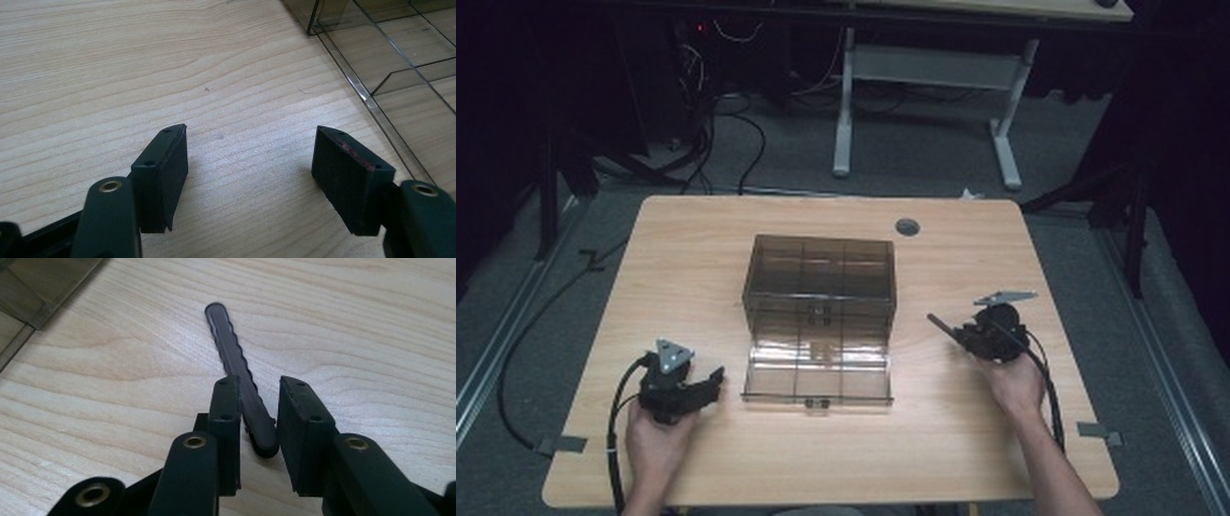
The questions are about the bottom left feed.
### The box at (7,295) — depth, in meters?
0.12 m

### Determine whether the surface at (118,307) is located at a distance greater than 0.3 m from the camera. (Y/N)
N

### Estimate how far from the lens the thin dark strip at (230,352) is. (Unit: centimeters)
13 cm

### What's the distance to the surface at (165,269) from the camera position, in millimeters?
159 mm

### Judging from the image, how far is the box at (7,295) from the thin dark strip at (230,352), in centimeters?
10 cm

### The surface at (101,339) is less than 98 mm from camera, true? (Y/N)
N

